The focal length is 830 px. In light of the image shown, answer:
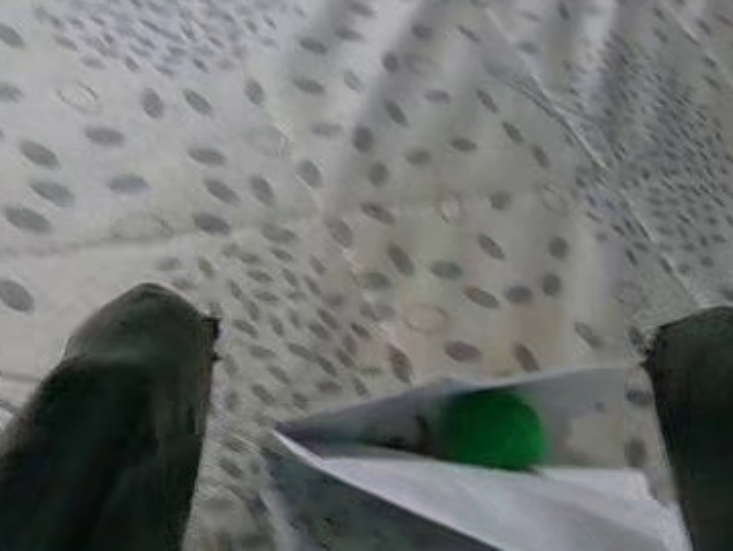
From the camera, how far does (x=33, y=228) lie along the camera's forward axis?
0.162 metres

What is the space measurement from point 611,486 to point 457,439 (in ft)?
0.124

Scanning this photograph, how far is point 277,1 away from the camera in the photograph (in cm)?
23.4

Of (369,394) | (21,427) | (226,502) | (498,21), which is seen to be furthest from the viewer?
(498,21)

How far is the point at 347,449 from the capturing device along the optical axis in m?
0.143

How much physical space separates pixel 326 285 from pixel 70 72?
7.7cm

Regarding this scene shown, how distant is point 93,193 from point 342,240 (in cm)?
5.5

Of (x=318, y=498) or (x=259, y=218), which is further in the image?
(x=259, y=218)

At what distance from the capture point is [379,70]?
0.232 m

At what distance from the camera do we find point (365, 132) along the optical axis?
0.215m

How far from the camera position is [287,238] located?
185mm

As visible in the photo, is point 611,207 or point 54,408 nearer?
point 54,408

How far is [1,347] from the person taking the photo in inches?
5.75

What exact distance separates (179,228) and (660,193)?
0.150m

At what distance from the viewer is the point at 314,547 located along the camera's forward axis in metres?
0.145

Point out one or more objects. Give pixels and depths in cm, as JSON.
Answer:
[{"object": "small green ball", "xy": [490, 429], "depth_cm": 15.4}, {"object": "crumpled white paper", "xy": [476, 529], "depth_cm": 13.3}]

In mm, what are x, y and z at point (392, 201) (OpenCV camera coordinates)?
(6, -18, 204)

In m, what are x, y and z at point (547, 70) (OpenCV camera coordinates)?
(0.058, -0.065, 0.266)
